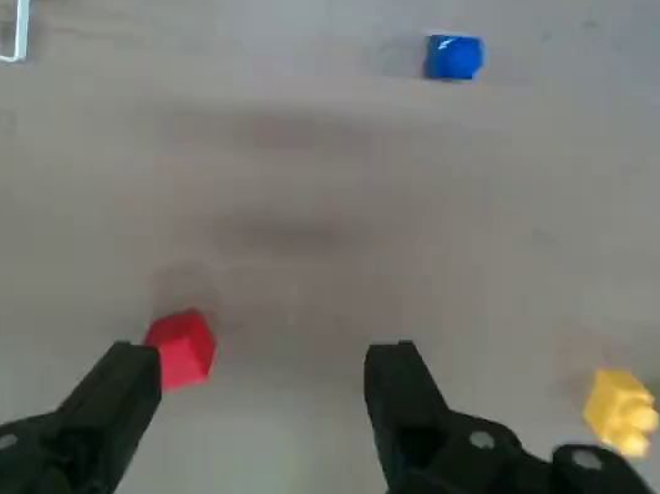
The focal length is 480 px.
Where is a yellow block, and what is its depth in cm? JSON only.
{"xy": [620, 413], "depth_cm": 46.1}
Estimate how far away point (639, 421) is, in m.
0.453
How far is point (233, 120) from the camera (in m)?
0.415
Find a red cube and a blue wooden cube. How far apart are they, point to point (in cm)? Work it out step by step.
Red cube: pixel (183, 339), depth ≈ 42.3 cm
Blue wooden cube: pixel (455, 57), depth ≈ 35.1 cm
Gap in the image plane ≈ 31.2 cm
Depth gap = 42.3 - 35.1 = 7.2 cm
Distance = √(gap in the image plane² + depth gap²) = √(31.2² + 7.2²) = 32.0 cm
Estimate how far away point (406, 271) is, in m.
0.460
